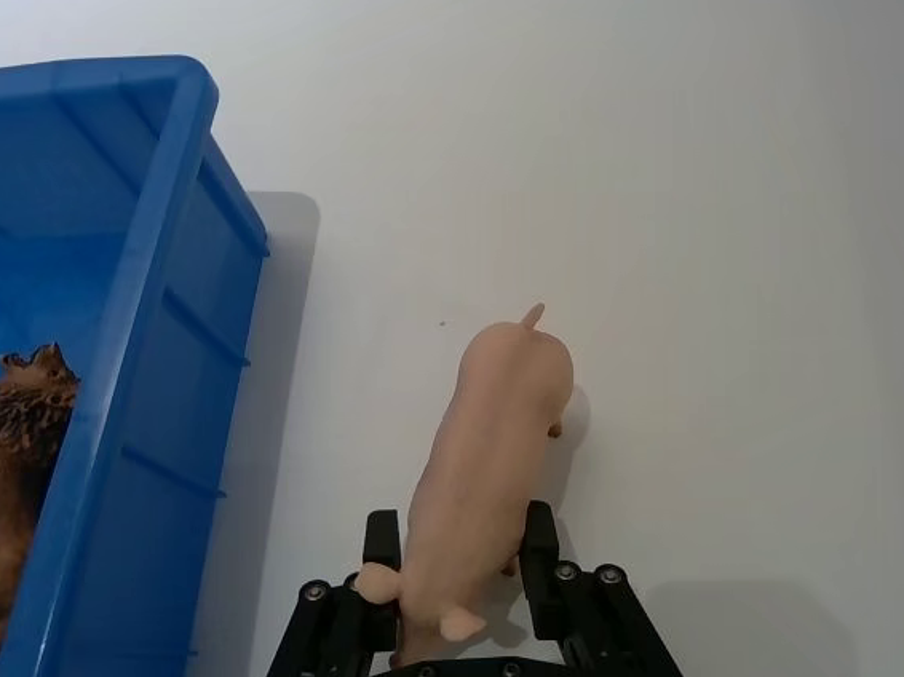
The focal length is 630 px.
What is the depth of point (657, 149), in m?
0.243
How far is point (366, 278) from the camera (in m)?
0.237
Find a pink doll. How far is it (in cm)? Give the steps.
Position in the image: (491, 435)
Edge pixels: (396, 657), (550, 334)
Span in the image = √((550 − 396)² + (657 − 334)²) = 358 px
Physical span ≈ 9.1 cm
Distance = focal length × physical span ÷ span in the image = 630 × 9.1 ÷ 358 = 16.0 cm
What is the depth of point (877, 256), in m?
0.211
